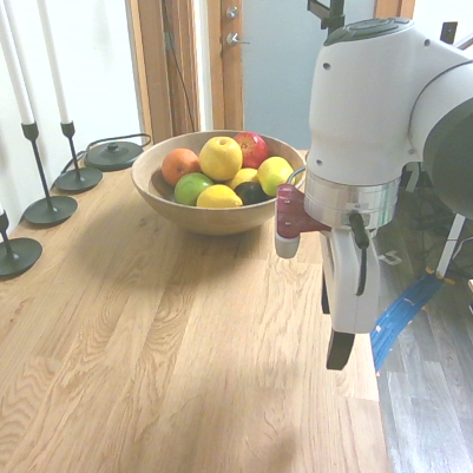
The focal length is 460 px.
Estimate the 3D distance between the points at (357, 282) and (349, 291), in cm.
1.3
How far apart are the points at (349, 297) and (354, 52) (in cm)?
20.3
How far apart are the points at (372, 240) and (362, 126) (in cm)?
10.4
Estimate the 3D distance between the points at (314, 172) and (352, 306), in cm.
12.2
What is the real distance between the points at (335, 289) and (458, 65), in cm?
21.3
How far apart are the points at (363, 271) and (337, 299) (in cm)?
4.0
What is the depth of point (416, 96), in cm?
39.0
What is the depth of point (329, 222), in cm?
43.5
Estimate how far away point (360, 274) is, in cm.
38.1
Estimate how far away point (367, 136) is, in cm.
38.6
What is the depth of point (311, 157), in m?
0.437
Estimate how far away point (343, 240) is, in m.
0.418
